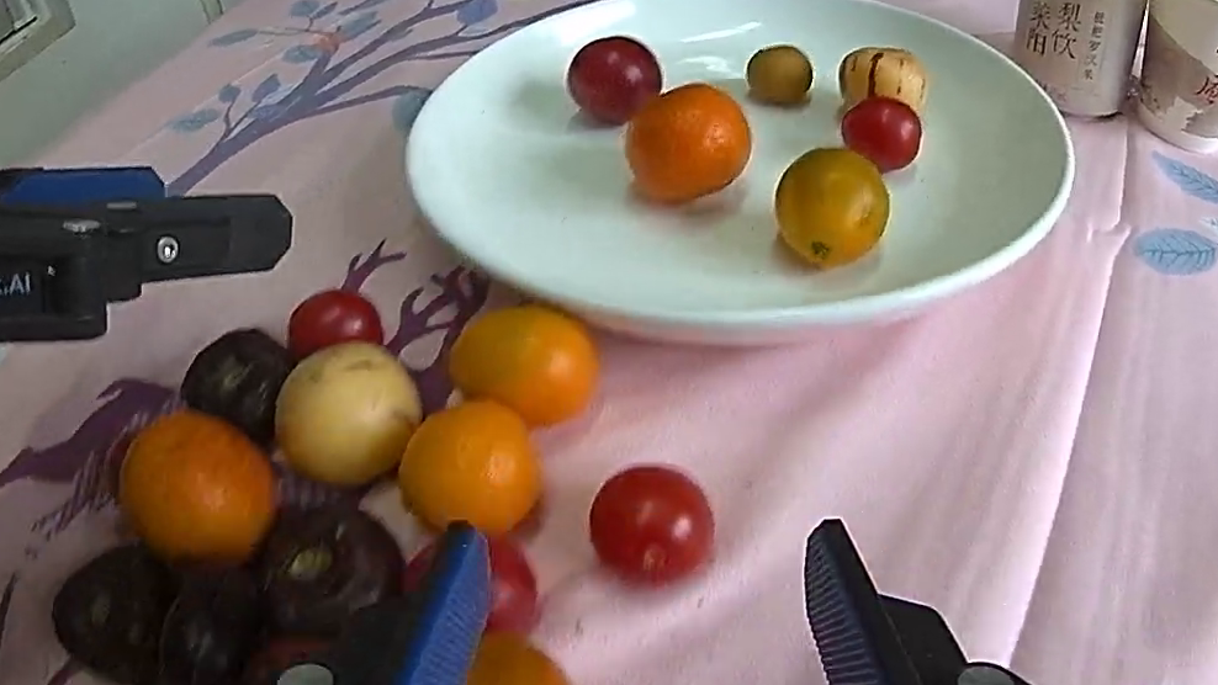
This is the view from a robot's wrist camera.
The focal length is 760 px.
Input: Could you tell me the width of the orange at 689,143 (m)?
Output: around 0.043 meters
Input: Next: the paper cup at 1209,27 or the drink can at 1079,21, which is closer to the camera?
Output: the paper cup
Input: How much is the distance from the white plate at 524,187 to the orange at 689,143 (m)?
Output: around 0.080 meters
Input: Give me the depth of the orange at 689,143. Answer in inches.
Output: around 9.7 inches
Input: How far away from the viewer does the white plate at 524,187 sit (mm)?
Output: around 294 millimeters
